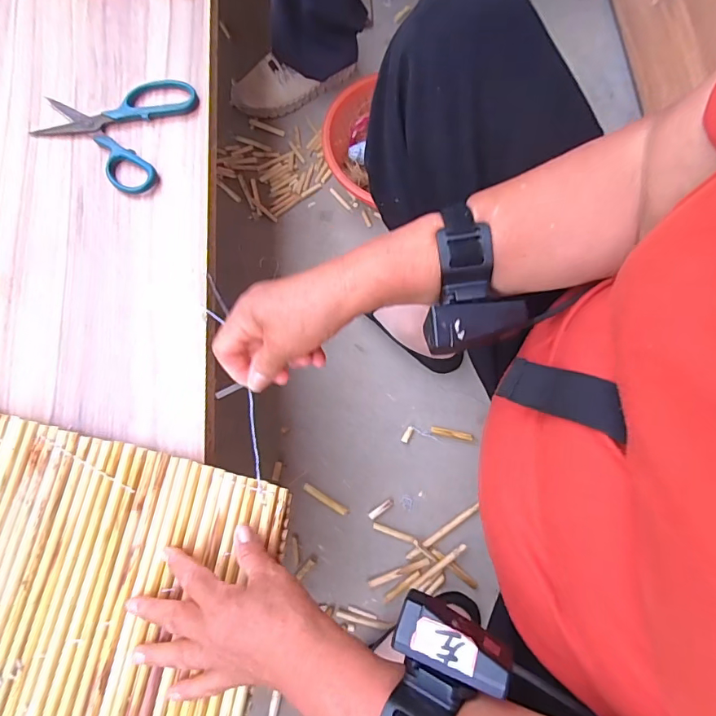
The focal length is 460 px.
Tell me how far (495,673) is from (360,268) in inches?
10.21

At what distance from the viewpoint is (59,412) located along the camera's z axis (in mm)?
443

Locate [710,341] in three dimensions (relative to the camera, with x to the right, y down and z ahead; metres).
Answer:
(0.145, -0.007, 0.185)

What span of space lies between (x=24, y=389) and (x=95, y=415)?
0.08m

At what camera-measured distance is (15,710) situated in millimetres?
353

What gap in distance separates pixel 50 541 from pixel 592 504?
422 millimetres

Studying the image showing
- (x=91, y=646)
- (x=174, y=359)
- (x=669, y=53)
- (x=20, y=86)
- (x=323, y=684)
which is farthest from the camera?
(x=669, y=53)

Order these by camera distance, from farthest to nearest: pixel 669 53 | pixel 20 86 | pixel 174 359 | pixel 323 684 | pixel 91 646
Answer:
pixel 669 53
pixel 20 86
pixel 174 359
pixel 91 646
pixel 323 684

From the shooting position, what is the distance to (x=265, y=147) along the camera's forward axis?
2.721 feet

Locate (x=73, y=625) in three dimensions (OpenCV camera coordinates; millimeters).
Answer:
(-231, 218, 372)

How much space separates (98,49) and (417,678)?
0.71m

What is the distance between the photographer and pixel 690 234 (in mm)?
207

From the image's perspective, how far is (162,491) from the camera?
0.40 meters

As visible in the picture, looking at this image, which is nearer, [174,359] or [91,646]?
[91,646]

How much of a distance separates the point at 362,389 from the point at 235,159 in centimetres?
47.2

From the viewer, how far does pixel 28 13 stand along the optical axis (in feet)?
1.84

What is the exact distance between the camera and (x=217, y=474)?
400mm

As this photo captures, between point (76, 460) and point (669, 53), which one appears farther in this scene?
point (669, 53)

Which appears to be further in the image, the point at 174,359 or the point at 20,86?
the point at 20,86

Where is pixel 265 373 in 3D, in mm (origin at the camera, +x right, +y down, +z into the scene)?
(-73, 12, 360)

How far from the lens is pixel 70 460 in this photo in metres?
0.40

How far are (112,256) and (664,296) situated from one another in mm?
484

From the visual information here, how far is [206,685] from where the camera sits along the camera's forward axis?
1.135 ft
